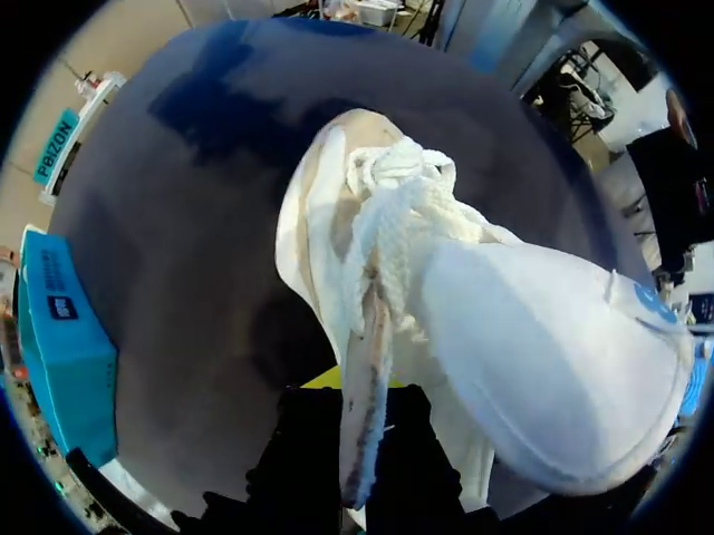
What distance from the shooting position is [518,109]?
22.8cm

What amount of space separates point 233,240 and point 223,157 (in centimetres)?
10.2

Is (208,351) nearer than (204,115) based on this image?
Yes

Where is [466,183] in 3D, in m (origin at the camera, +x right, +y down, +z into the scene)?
(0.116, -0.093, 0.212)

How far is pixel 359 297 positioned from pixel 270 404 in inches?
6.92

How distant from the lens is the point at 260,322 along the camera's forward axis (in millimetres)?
197

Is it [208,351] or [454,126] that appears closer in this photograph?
[208,351]

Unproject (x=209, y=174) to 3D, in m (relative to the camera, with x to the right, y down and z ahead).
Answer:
(-0.161, -0.110, 0.209)

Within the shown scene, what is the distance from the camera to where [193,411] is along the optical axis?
0.607 ft

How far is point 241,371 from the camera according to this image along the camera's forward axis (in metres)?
0.192

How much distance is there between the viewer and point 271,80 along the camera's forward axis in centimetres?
22.2

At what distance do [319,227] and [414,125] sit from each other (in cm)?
19.5

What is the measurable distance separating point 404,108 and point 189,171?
0.263 meters

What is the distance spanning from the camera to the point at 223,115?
0.216m

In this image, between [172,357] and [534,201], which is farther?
[534,201]

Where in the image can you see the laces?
(396, 195)

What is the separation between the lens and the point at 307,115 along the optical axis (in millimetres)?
216

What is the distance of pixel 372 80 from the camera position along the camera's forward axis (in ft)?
0.731
